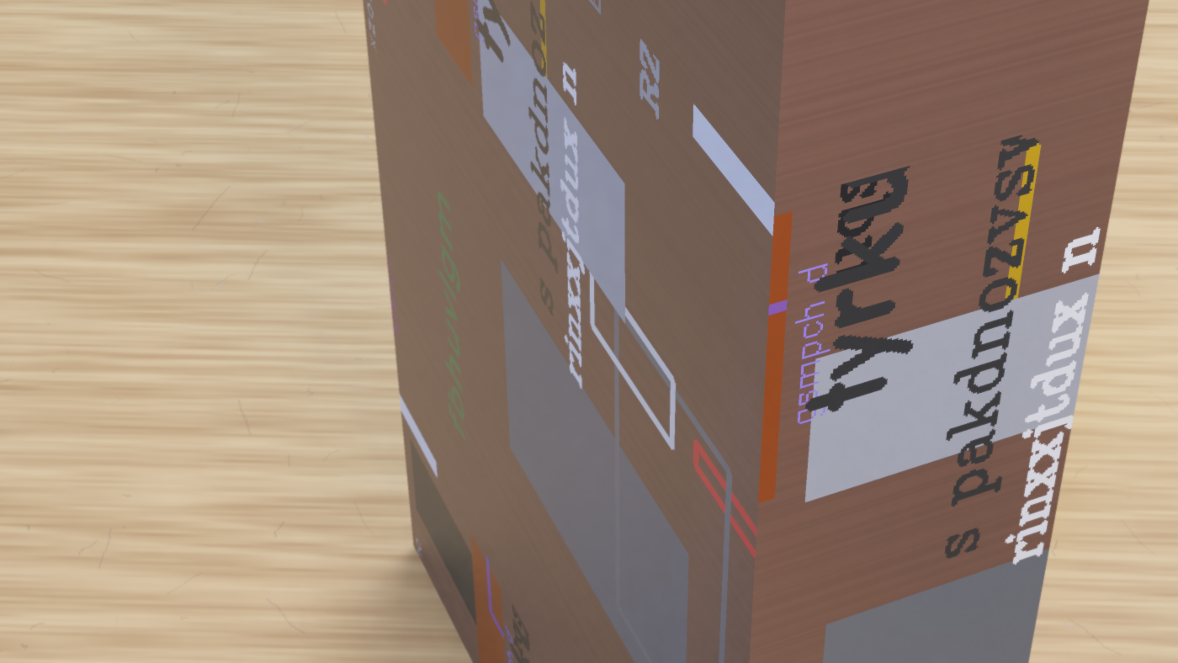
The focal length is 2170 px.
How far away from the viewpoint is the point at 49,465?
23.98 inches

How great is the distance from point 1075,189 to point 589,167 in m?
0.084

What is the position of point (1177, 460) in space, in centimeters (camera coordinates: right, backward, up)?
(16.4, -60.5, -3.6)

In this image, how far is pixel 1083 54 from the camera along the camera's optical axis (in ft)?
0.965

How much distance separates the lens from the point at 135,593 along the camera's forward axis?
0.572 meters

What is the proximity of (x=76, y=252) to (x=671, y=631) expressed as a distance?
355mm

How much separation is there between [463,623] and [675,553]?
0.622 feet

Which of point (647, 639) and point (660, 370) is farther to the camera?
point (647, 639)

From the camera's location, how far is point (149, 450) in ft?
2.012

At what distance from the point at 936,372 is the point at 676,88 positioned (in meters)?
0.058

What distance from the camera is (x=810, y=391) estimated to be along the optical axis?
0.314 meters

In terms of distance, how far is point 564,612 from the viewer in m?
0.451

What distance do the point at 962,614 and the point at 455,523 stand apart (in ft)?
0.617

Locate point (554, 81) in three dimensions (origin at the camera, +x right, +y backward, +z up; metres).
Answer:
(-0.006, -0.362, 0.042)

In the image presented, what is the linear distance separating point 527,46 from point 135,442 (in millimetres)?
284

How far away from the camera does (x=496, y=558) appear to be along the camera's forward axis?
0.495 metres

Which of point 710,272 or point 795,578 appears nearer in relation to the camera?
point 710,272

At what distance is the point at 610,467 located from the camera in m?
0.391

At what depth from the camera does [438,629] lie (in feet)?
1.840

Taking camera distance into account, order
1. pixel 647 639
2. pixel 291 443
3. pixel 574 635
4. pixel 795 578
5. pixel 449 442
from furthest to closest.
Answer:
pixel 291 443 > pixel 449 442 > pixel 574 635 > pixel 647 639 > pixel 795 578

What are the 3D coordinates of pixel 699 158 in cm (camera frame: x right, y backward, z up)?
(1.6, -30.9, 2.5)

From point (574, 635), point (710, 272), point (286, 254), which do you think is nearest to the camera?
point (710, 272)

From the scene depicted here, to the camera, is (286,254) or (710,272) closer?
(710,272)
